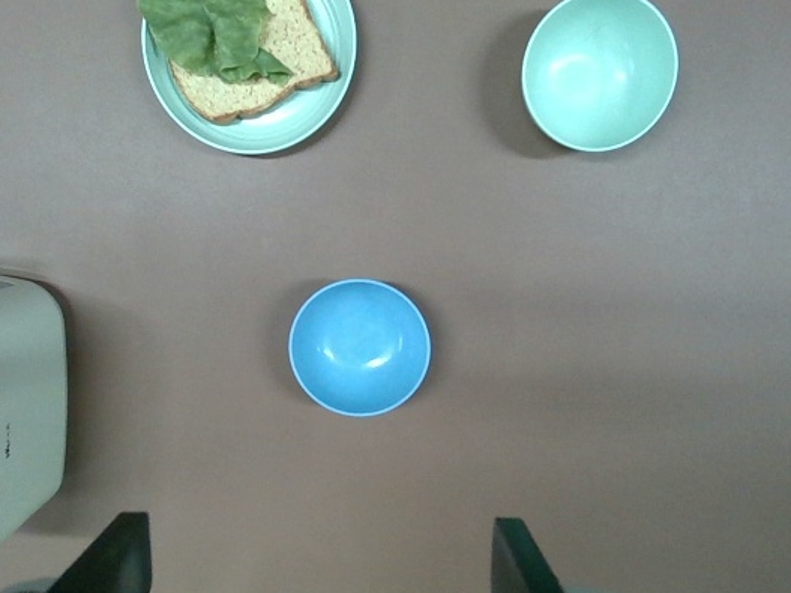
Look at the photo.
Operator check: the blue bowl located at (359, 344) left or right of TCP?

right

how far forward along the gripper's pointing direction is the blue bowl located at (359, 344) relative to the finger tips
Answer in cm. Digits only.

44

